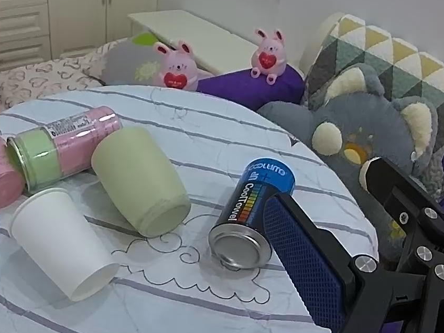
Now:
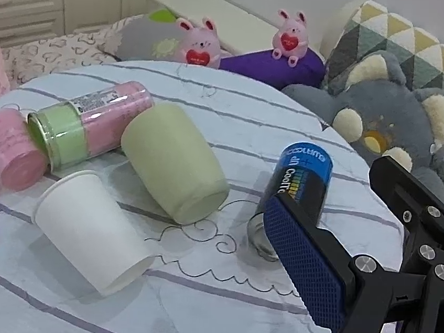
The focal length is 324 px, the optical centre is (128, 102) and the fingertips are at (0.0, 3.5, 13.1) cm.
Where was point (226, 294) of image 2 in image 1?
[188, 300]
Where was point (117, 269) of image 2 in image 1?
[81, 276]
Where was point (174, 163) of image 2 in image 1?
[137, 181]
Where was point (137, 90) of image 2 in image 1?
[106, 114]
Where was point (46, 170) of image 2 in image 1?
[23, 189]
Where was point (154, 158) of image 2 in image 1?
[120, 176]
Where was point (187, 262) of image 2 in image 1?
[152, 272]
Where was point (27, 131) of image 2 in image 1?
[6, 154]
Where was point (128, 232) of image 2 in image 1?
[93, 243]
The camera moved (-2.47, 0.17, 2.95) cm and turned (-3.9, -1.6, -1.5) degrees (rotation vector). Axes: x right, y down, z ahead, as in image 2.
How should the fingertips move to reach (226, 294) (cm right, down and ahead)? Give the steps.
Match in image 1: (188, 300)
Lens distortion: too large to triangulate
Estimated depth ≈ 22.7 cm
Right of the camera ≈ 8.2 cm
Down from the camera ≈ 16.0 cm
Offset = (right, down, depth) − fingertips = (8.2, 16.0, 22.7) − (0.0, 3.5, 13.1) = (8.2, 12.5, 9.6) cm
Between the fingers? no
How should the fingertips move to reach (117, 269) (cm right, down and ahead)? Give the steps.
Match in image 1: (81, 276)
Lens distortion: too large to triangulate
Estimated depth ≈ 20.3 cm
Right of the camera ≈ -0.7 cm
Down from the camera ≈ 11.5 cm
Offset = (right, down, depth) − fingertips = (-0.7, 11.5, 20.3) − (0.0, 3.5, 13.1) = (-0.7, 8.0, 7.2) cm
Between the fingers? no
